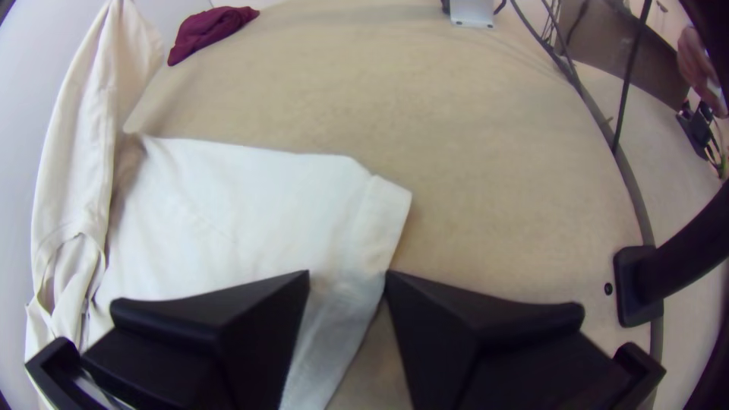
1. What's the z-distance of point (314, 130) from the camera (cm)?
16.5 cm.
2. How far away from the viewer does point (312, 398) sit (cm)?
9.1 cm.
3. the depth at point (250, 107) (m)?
0.197 m.
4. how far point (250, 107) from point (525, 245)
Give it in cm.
21.7 cm.
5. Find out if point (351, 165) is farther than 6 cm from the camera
Yes.
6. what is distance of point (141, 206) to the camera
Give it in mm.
175 mm.
